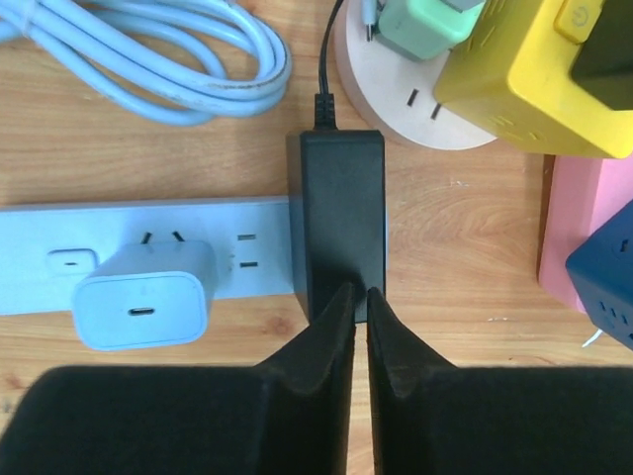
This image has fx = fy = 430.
(1) Distance of the spot at pixel (580, 336) from the lens (metres)? Tell me briefly.
Solution: Somewhere near 0.261 metres.
(2) Find the distance between the spot at pixel (369, 262) and the camera. Give it in metres. Tell me briefly.
Solution: Looks like 0.152 metres.
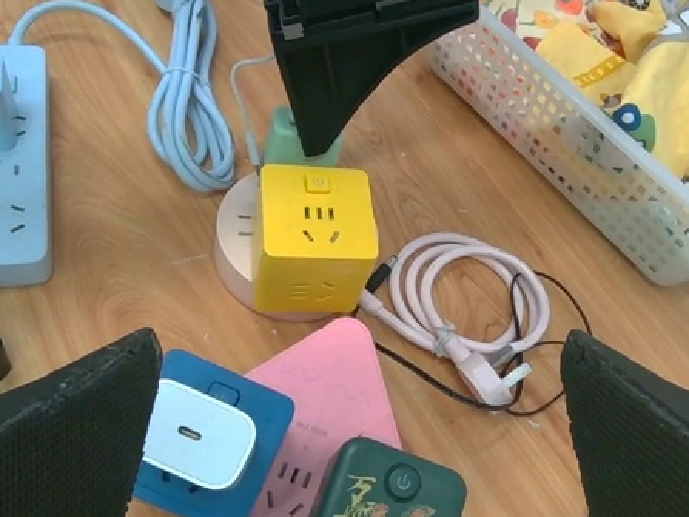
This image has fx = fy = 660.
(3) Distance of the spot at pixel (603, 499) from the lens (metres)? Tell me briefly.
Solution: Somewhere near 0.116 metres.
(4) Find the distance between the spot at pixel (403, 150) and the camera. Give it in metres. Tell me briefly.
Solution: Looks like 0.511 metres.
